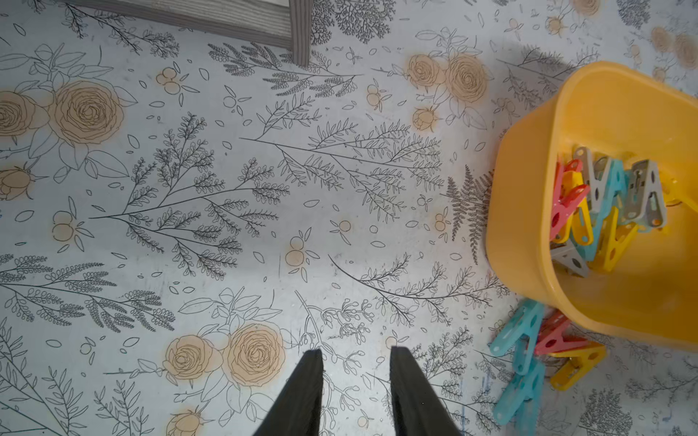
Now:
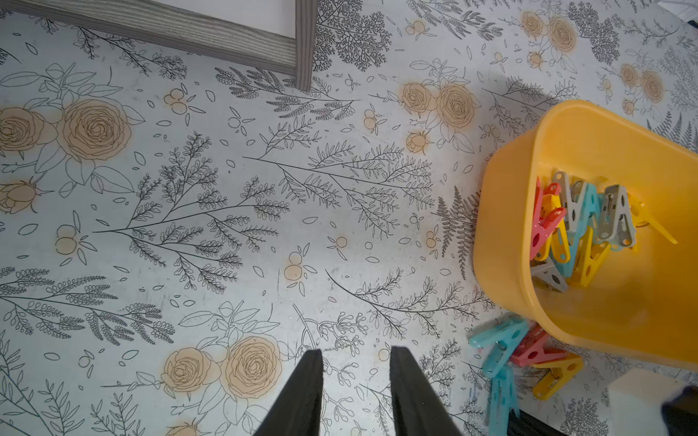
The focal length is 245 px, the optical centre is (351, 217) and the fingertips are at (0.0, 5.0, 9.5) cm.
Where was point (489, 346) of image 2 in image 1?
[504, 334]
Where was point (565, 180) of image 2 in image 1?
[587, 156]
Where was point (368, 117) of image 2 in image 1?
[372, 92]
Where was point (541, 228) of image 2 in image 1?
[561, 207]
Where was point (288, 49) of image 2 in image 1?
[283, 19]
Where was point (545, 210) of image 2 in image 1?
[565, 189]
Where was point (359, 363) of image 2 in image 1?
[365, 351]
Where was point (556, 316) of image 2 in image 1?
[578, 302]
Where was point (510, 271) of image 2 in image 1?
[527, 255]
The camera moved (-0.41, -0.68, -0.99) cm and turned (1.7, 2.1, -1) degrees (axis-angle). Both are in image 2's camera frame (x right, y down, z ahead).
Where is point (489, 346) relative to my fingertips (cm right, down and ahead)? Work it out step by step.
Match in image 1: (504, 334)
Lens distortion: small
Without the rotation = (504, 334) rotated by (-1.7, -2.1, 1) degrees = (492, 343)
Shift in x = 492 - 489 = 3 px, too small to triangulate
Depth ~ 21.4 cm
Right of the camera ~ 12.1 cm
Down from the camera ~ 10.5 cm
Offset = (right, down, depth) - fingertips = (12.1, 10.5, 21.4) - (0.0, 5.0, 9.5) = (12.1, 5.5, 11.9) cm
Is that point where the fingertips would close? no
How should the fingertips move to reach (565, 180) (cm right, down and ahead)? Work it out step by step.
Match in image 1: (587, 156)
Lens distortion: small, but non-square pixels can throw off triangulation
Depth ~ 23.8 cm
Right of the camera = (x - centre x) * depth / focal length = (565 - 351) * 23.8 / 245 = 20.8 cm
Down from the camera = (y - centre y) * depth / focal length = (180 - 217) * 23.8 / 245 = -3.6 cm
Offset = (right, down, depth) - fingertips = (20.8, -3.6, 23.8) - (0.0, 5.0, 9.5) = (20.8, -8.6, 14.3) cm
Is that point where the fingertips would close? no
